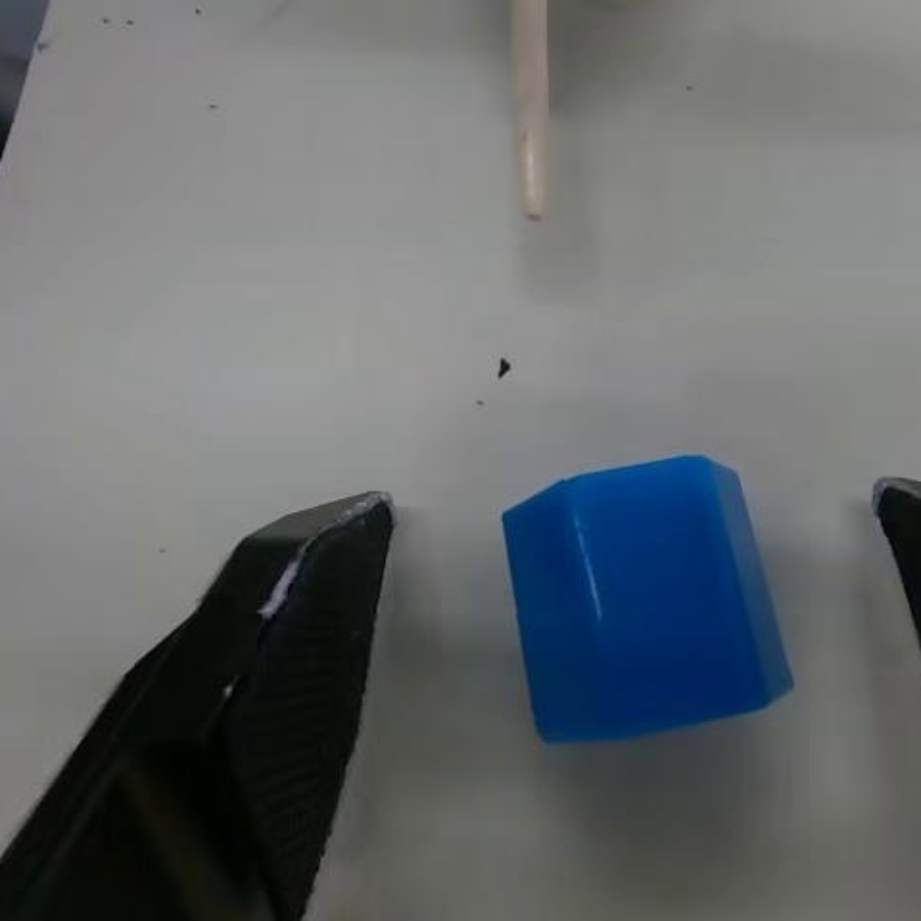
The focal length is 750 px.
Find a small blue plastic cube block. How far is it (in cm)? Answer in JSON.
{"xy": [647, 622], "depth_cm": 7.9}
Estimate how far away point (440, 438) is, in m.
0.108
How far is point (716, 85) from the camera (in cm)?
12.8
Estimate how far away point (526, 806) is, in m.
0.091
